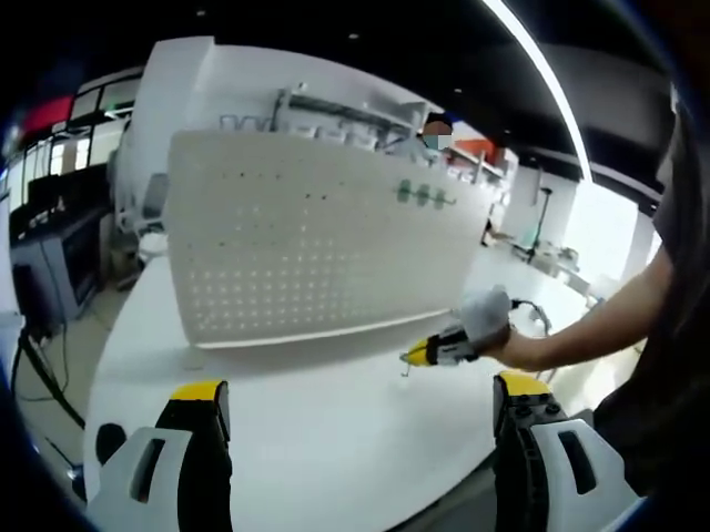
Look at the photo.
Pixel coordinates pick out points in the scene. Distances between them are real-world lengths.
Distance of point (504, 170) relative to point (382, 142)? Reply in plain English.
The actual distance between point (382, 142) and point (504, 170) is close to 2.772 metres.
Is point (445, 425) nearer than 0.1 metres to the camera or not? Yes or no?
No
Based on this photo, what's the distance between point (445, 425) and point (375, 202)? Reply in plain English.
The distance separating point (445, 425) and point (375, 202) is roughly 0.406 metres.
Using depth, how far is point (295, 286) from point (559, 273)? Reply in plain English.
Point (295, 286) and point (559, 273) sit about 3.532 metres from each other.
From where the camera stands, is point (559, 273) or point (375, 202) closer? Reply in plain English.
Of point (375, 202) and point (559, 273), the one nearer the lens is point (375, 202).
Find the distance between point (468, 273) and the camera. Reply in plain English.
In camera coordinates, point (468, 273) has a depth of 0.652 metres.
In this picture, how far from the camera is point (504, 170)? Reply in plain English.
The distance from the camera to point (504, 170) is 3.762 metres.
